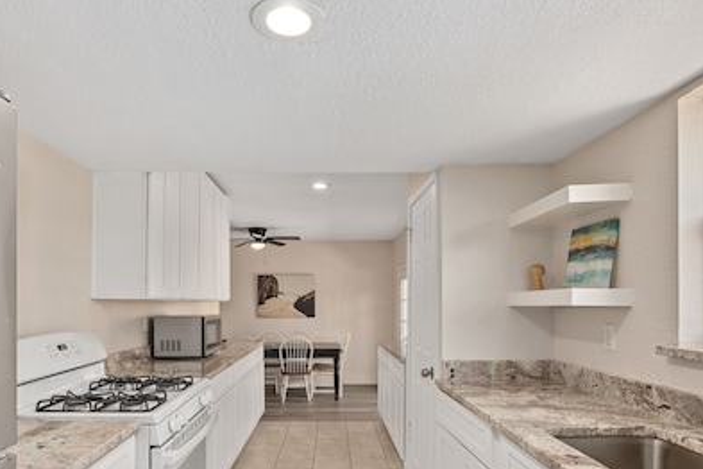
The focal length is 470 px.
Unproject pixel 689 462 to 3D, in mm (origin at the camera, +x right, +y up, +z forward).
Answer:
(1061, -724, 1437)

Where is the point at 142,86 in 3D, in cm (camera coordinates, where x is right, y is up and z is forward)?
(-77, 53, 173)

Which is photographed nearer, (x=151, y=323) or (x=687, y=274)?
(x=687, y=274)

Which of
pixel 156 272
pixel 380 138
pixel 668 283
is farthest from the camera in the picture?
pixel 156 272

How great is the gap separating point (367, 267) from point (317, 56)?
6.02 meters

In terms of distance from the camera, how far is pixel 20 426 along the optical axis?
1528 mm

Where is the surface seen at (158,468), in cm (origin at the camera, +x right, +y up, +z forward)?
(-76, -92, 170)

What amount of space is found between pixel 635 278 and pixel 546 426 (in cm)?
81

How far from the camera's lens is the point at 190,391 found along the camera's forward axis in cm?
214

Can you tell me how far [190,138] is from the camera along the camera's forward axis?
89.6 inches

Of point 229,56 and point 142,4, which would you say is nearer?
point 142,4

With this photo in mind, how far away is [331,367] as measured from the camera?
21.6 feet

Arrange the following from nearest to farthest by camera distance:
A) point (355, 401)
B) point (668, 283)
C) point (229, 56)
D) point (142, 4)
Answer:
point (142, 4), point (229, 56), point (668, 283), point (355, 401)

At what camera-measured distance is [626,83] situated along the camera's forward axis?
1777mm

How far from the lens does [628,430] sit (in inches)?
62.4

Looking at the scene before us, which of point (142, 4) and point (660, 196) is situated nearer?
point (142, 4)

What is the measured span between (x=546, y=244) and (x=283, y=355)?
4375mm

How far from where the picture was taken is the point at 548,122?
7.02 feet

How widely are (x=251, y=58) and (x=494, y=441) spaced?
64.1 inches

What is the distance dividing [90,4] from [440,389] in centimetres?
220

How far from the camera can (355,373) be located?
7.18m

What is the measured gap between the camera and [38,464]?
119 centimetres

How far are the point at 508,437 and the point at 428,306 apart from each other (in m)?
1.38
